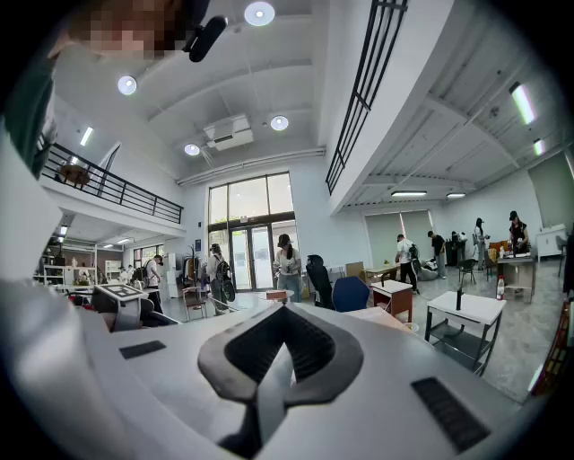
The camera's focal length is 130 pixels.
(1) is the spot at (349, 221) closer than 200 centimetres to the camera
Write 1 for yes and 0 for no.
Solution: 0
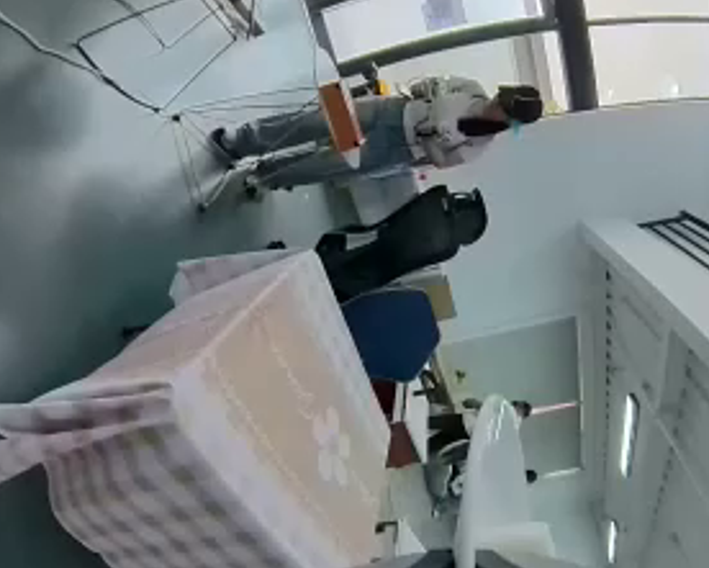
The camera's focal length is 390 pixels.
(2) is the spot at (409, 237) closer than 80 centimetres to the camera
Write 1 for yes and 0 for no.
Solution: 0
